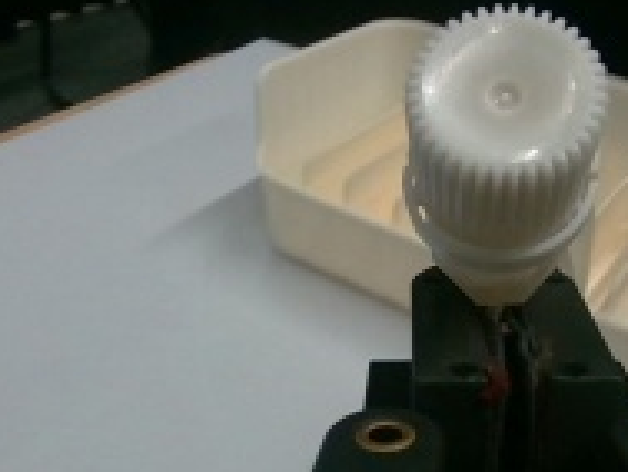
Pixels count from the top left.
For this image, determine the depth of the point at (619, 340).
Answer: Around 267 mm.
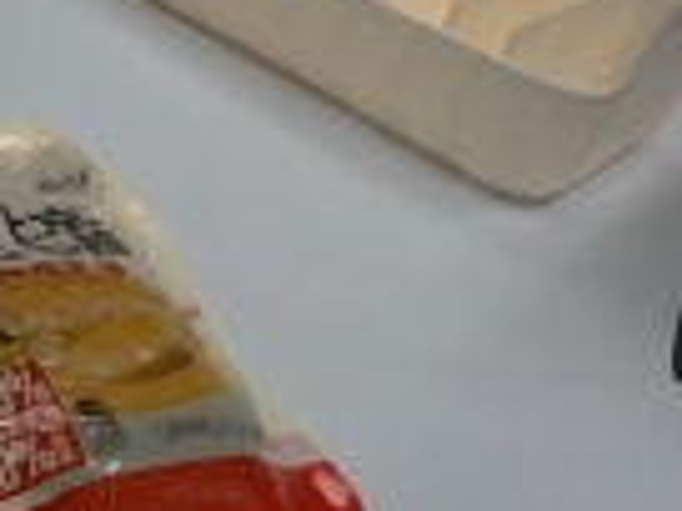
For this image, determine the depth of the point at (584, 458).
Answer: Around 310 mm.
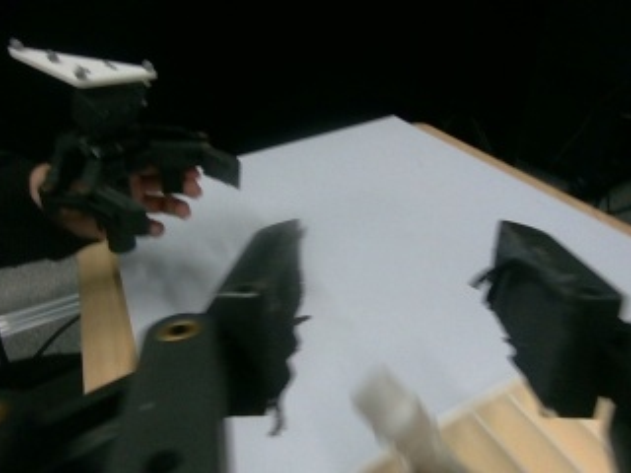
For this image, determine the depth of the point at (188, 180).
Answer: Around 387 mm.
